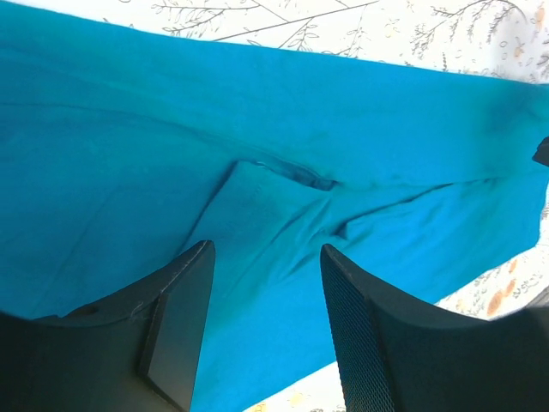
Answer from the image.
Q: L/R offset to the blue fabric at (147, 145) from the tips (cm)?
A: 5.2 cm to the left
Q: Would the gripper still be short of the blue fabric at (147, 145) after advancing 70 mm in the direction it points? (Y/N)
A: N
